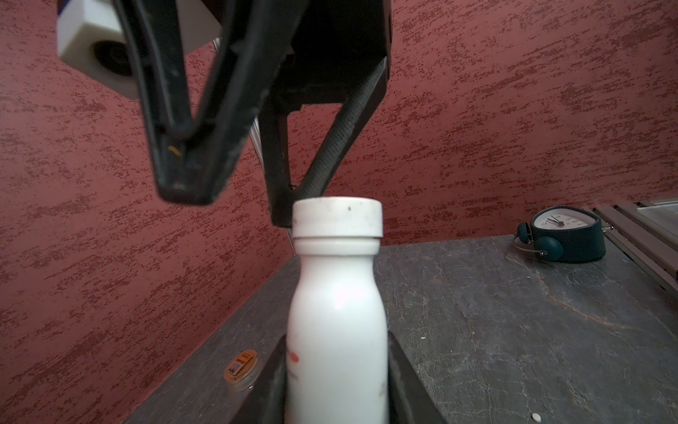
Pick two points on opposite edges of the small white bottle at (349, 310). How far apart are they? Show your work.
True size ≈ 3.0 cm
Edge pixels: (290, 310), (384, 310)
Apparent size = 384 - 290 = 94 px
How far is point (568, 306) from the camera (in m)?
0.31
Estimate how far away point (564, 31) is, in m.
0.41
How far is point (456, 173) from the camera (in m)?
0.56
